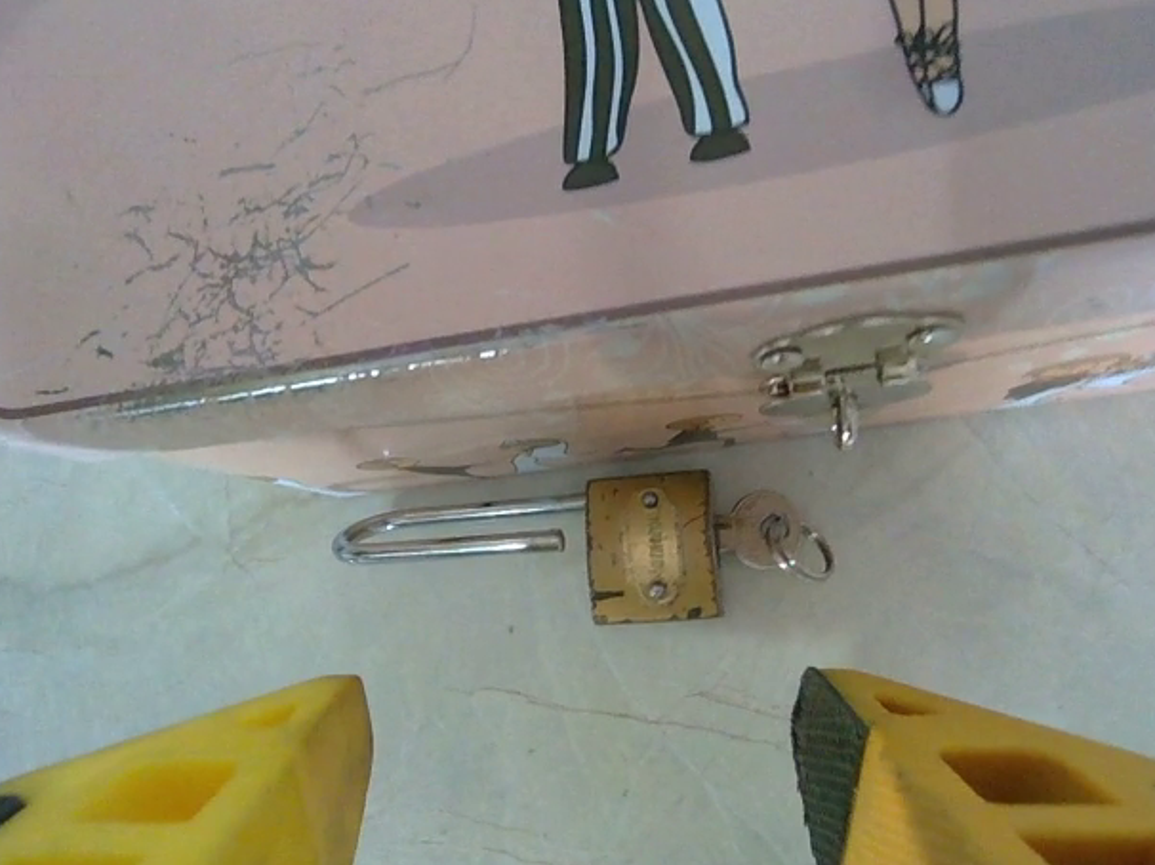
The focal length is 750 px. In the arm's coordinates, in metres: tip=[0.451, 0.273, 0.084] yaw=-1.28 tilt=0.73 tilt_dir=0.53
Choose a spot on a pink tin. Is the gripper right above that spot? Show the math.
Pink tin: pixel (351, 183)
Going straight down, the gripper lands at: (652, 677)
Gap right in the image ~ -0.024 m
Gap up in the image ~ 0.065 m
Image right, in the arm's axes = (cos(yaw), sin(yaw)) = (cos(-1.28), sin(-1.28)) = (0.287, -0.958)
Image up, in the arm's axes = (-sin(yaw), cos(yaw)) = (0.958, 0.287)
Move = gap right * image right + gap up * image up = -0.024 * (0.287, -0.958) + 0.065 * (0.958, 0.287) = (0.055, 0.042) m
Goal = tip + move = (0.451, 0.273) + (0.055, 0.042) = (0.506, 0.315) m
Distance to move = sqrt(0.055**2 + 0.042**2) = 0.069 m
Lined up (within 0.02 m)? 0.069 >= 0.02, so no
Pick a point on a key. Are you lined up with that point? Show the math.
Key: pixel (751, 524)
Going straight down, the gripper lands at: (652, 677)
Gap right in the image ~ 0.022 m
Gap up in the image ~ 0.031 m
Image right, in the arm's axes = (cos(yaw), sin(yaw)) = (cos(-1.28), sin(-1.28)) = (0.287, -0.958)
Image up, in the arm's axes = (-sin(yaw), cos(yaw)) = (0.958, 0.287)
Move = gap right * image right + gap up * image up = 0.022 * (0.287, -0.958) + 0.031 * (0.958, 0.287) = (0.036, -0.012) m
Goal = tip + move = (0.451, 0.273) + (0.036, -0.012) = (0.487, 0.261) m
Distance to move = sqrt(0.036**2 + (-0.012)**2) = 0.038 m
Lined up (within 0.02 m)? 0.038 >= 0.02, so no
